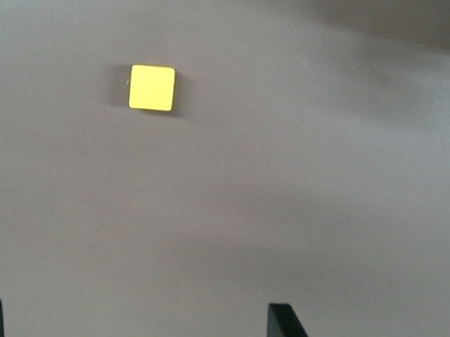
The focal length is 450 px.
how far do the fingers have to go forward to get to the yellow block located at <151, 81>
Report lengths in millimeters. 372 mm
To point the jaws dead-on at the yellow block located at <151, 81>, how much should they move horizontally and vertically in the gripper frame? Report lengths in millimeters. 6 mm left; 97 mm up
